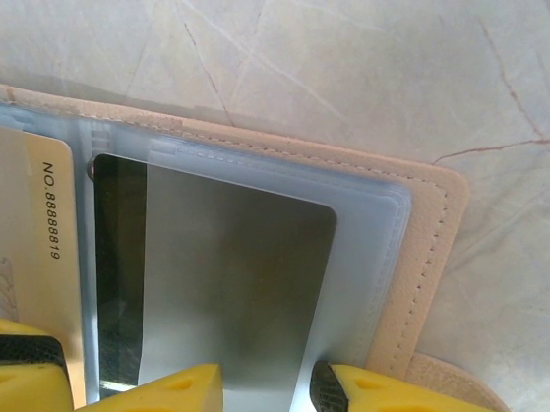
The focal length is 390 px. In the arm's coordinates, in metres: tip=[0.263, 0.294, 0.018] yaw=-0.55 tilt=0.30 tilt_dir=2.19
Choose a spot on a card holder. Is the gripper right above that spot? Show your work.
Card holder: pixel (420, 266)
Going straight down, the gripper lands at: (276, 376)
Gap right in the picture ≈ 0.031 m
Gap up in the picture ≈ 0.030 m
Picture right, in the arm's axes = (cos(yaw), sin(yaw)) = (cos(-0.55), sin(-0.55)) = (0.853, -0.523)
Picture up, in the arm's axes = (-sin(yaw), cos(yaw)) = (0.523, 0.853)
Move = gap right * picture right + gap up * picture up = 0.031 * (0.853, -0.523) + 0.030 * (0.523, 0.853) = (0.042, 0.009) m
Target = tip + move = (0.263, 0.294) + (0.042, 0.009) = (0.305, 0.303) m
Distance to move = sqrt(0.042^2 + 0.009^2) = 0.043 m
Lined up (within 0.02 m)? 0.043 >= 0.02, so no
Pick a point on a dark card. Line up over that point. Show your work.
Dark card: pixel (234, 285)
Going straight down, the gripper lands at: (276, 376)
Gap right in the picture ≈ -0.009 m
Gap up in the picture ≈ 0.024 m
Picture right, in the arm's axes = (cos(yaw), sin(yaw)) = (cos(-0.55), sin(-0.55)) = (0.853, -0.523)
Picture up, in the arm's axes = (-sin(yaw), cos(yaw)) = (0.523, 0.853)
Move = gap right * picture right + gap up * picture up = -0.009 * (0.853, -0.523) + 0.024 * (0.523, 0.853) = (0.005, 0.025) m
Target = tip + move = (0.263, 0.294) + (0.005, 0.025) = (0.268, 0.319) m
Distance to move = sqrt(0.005^2 + 0.025^2) = 0.025 m
Already lined up (within 0.02 m)? 0.025 >= 0.02, so no
